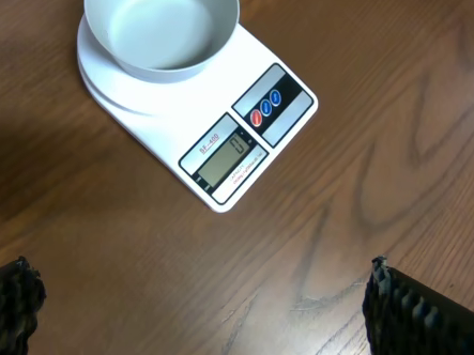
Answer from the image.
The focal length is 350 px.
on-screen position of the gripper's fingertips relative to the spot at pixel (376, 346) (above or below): above
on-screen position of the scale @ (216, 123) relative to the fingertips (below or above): above
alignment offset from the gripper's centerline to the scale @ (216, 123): right 0.010 m; down 0.036 m
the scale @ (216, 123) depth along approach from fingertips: 0.230 m
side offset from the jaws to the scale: right 0.010 m
